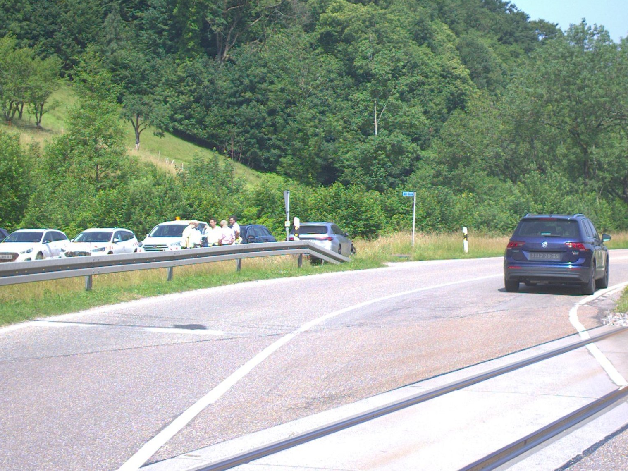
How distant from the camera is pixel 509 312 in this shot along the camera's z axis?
70.0 feet

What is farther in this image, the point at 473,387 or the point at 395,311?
the point at 395,311

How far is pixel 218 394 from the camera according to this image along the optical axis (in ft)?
36.9

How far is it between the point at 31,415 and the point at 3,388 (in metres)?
1.43

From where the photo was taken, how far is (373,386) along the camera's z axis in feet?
39.7

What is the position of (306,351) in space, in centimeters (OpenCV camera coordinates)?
(-8, 119, 1471)

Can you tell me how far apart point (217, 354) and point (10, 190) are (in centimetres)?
5301

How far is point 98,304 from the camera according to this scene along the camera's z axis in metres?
20.1

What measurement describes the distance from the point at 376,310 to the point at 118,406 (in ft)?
35.7

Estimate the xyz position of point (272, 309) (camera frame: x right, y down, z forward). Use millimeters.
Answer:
(-600, 1063, 20438)

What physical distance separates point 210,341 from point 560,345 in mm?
3931

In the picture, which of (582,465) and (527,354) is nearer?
(582,465)

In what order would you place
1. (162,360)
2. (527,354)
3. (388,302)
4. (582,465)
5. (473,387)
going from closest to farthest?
(582,465)
(473,387)
(162,360)
(527,354)
(388,302)

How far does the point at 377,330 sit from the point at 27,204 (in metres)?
49.9

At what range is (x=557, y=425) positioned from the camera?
33.1 ft

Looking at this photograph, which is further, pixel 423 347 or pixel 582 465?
pixel 423 347

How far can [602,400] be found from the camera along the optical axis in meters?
11.3

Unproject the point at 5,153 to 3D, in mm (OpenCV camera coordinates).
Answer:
(-13726, -3614, 63296)

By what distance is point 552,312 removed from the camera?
69.8ft

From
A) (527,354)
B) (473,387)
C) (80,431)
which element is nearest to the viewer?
(80,431)

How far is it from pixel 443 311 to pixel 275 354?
24.7 feet

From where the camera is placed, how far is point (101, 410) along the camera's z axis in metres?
10.4

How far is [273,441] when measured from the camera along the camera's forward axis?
9203mm
